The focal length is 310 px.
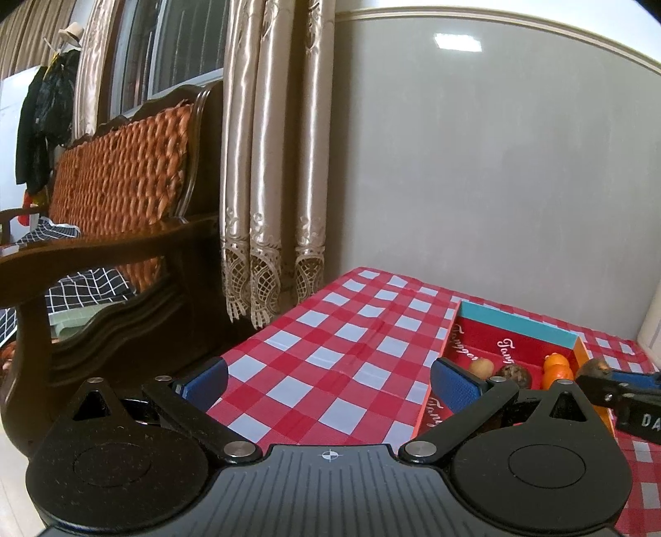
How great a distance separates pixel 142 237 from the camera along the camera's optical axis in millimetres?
483

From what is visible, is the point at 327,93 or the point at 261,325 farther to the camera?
the point at 261,325

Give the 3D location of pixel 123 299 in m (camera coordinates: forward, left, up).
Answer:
(0.619, 0.496, -0.034)

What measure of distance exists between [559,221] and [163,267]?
31.69 inches

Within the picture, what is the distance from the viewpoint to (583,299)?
43.2 cm

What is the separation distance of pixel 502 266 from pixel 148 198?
79.4 cm

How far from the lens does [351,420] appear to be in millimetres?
243

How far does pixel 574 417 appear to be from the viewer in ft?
0.221

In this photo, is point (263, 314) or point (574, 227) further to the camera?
point (263, 314)

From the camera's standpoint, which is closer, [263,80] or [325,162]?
[263,80]

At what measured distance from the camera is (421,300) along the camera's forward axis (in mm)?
471

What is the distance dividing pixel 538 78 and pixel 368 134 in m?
0.353

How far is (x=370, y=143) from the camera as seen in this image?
555 millimetres

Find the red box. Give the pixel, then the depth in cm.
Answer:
[516,330], 31.7 cm

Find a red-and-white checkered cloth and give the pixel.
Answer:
[351, 343]

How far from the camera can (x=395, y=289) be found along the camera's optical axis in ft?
1.637

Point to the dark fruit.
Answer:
[595,367]

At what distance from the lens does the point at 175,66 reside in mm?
1052

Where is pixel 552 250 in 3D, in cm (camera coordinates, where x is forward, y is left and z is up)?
(44.4, -39.5, 6.1)

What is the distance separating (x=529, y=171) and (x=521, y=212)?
0.075m
